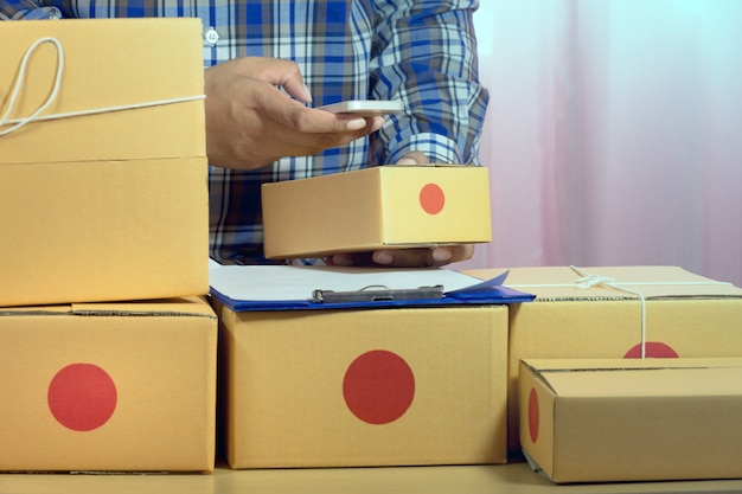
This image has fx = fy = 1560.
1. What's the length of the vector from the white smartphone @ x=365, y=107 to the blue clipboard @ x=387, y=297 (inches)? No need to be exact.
9 in
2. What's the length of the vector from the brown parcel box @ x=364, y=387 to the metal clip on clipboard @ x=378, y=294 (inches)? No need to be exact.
3 in
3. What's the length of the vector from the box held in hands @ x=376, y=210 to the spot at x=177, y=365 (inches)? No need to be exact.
9 in
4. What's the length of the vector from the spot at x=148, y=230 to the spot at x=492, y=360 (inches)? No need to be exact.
11 in
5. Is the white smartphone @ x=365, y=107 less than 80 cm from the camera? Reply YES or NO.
NO
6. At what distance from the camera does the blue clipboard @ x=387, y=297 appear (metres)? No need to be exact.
1.18 m
